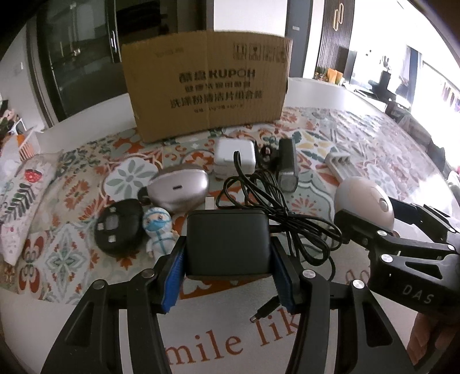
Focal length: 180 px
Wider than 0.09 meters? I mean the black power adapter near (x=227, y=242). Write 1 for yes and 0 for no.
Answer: 0
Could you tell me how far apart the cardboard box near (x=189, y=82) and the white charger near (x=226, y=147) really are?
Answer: 10.0 centimeters
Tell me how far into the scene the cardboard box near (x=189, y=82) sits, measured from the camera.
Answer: 18.4 centimeters
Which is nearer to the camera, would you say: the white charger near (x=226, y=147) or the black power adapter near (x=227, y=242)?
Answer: The black power adapter
